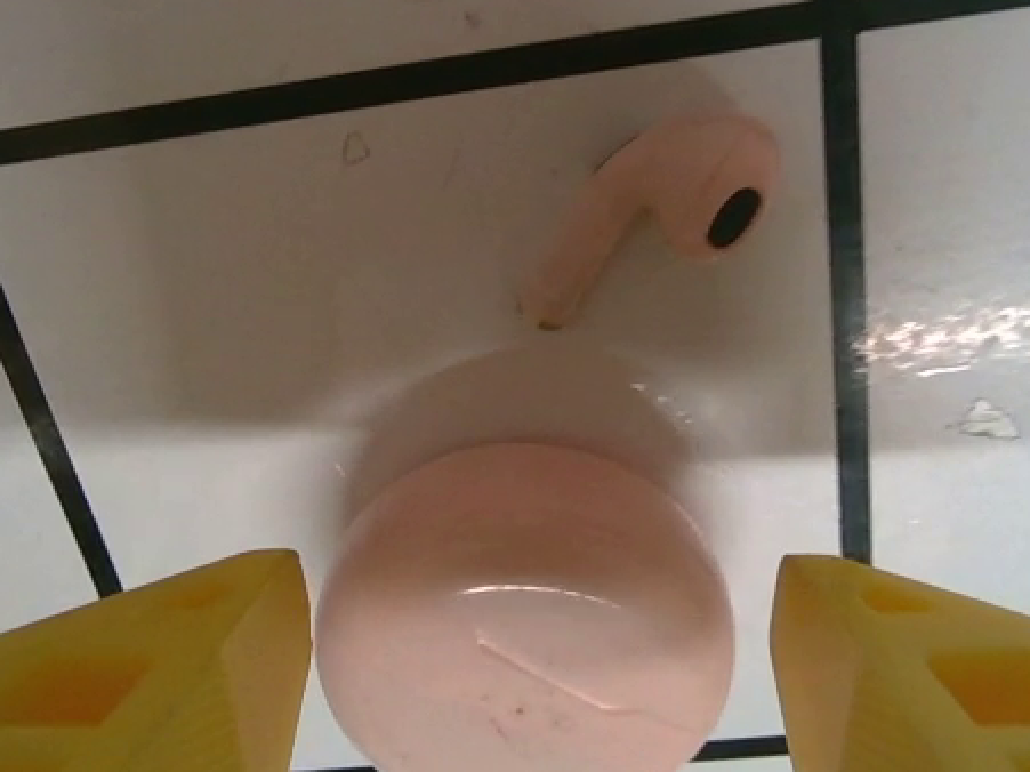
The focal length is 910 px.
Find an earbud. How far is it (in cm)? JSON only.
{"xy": [704, 172], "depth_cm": 8.6}
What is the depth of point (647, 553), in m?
0.090
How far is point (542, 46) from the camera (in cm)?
9.3
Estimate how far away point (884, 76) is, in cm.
9.3
